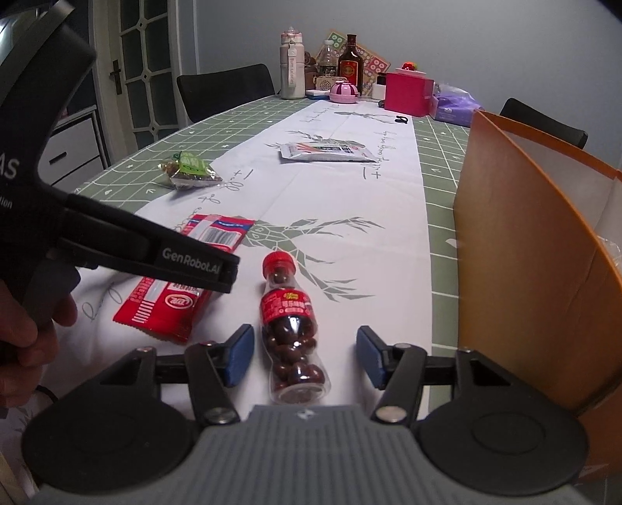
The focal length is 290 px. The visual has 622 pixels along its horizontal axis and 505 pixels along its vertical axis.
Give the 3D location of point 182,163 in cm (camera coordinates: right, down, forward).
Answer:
(-14.3, -11.3, 30.1)

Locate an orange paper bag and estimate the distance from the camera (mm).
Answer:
(537, 249), 85 mm

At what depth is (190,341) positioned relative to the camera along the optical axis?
16.4 centimetres

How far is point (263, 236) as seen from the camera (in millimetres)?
247

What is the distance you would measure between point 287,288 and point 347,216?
14.7cm

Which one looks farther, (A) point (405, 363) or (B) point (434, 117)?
(B) point (434, 117)

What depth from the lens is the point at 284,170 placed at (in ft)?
1.184

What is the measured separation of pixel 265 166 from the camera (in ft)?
1.215

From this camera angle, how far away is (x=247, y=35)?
3.094ft

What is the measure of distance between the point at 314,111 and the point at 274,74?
55.5 cm

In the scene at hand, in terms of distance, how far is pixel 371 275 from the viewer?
21.1 centimetres

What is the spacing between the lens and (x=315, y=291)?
199 mm

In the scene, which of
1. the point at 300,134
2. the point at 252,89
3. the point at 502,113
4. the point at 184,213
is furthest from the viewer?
the point at 252,89

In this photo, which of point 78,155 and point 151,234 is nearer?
point 151,234

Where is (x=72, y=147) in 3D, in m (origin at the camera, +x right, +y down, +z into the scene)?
(-1.491, -0.731, 1.303)

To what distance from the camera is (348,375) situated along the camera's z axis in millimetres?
149

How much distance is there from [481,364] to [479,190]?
0.537 ft

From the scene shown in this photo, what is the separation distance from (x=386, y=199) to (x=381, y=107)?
24.99 inches
